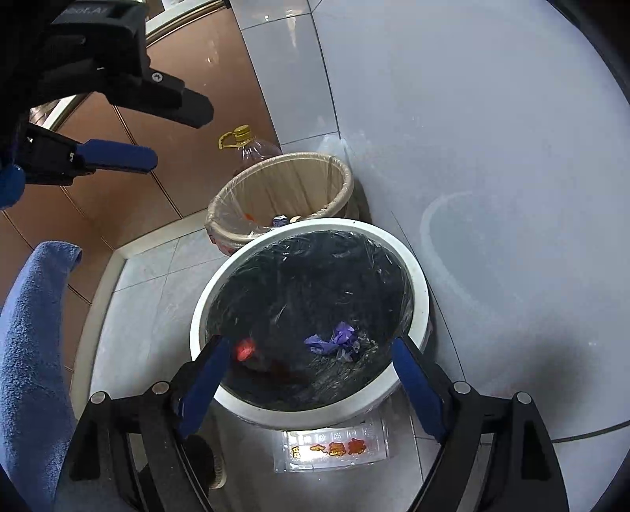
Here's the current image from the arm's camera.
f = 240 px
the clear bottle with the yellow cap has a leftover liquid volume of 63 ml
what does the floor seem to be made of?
it looks like it's made of grey tiles.
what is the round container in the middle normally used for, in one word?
trash
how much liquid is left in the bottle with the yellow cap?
63 ml
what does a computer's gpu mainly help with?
rendering graphics
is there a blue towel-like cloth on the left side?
yes, there is
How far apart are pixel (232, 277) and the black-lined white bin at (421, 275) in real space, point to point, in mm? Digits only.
221
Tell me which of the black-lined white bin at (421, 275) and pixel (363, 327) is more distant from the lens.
pixel (363, 327)
